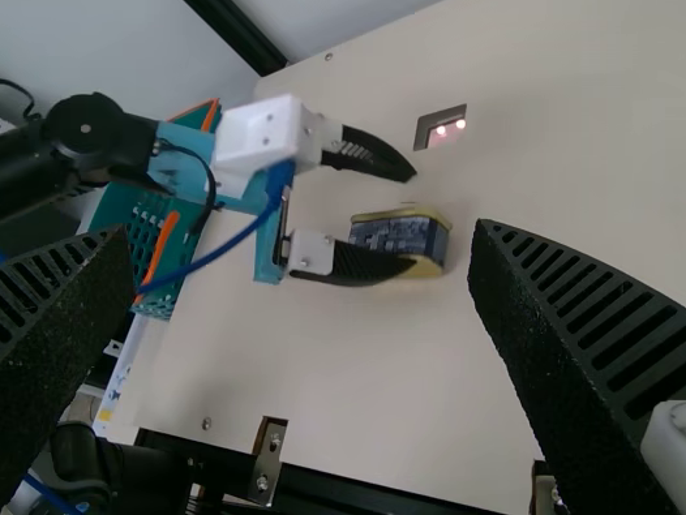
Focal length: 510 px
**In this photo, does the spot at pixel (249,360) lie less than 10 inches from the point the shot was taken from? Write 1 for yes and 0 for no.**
0

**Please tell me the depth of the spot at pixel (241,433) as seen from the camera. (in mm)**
554 millimeters

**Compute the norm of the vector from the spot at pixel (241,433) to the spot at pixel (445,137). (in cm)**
39.3 centimeters

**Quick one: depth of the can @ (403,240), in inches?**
18.2 inches

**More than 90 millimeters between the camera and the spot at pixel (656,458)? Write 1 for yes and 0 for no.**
0

